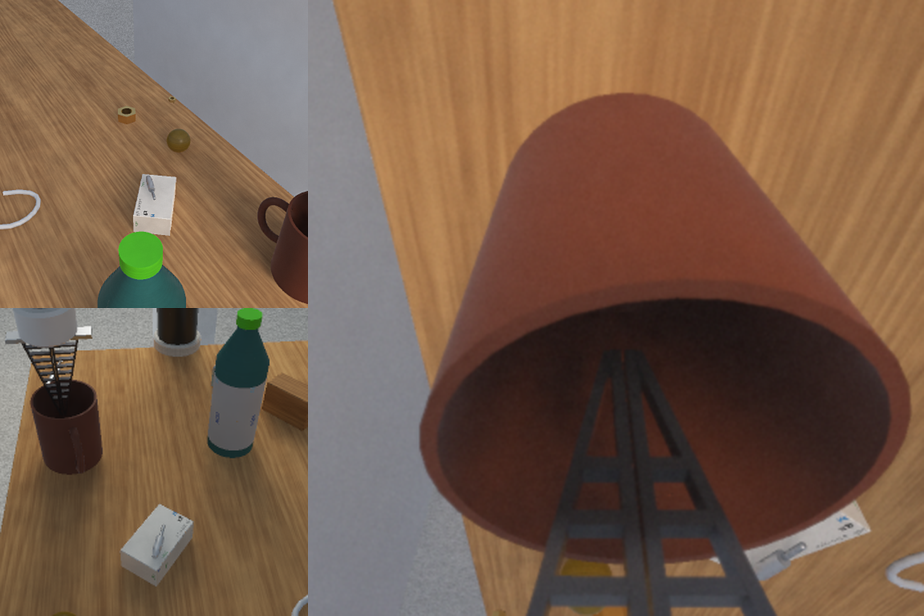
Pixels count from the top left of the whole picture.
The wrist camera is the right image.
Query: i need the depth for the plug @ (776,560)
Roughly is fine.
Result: 258mm.
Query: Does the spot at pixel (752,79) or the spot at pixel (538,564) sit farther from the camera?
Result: That would be the spot at pixel (538,564).
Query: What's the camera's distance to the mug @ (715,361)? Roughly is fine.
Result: Looks like 145mm.
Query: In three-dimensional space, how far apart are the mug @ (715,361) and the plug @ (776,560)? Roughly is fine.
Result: Approximately 179mm.
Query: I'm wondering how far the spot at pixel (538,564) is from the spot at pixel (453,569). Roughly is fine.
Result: About 2034mm, straight-line.
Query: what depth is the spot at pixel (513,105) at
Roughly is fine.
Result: Close to 133mm.
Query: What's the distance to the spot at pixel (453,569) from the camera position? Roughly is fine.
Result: I'd say 1972mm.
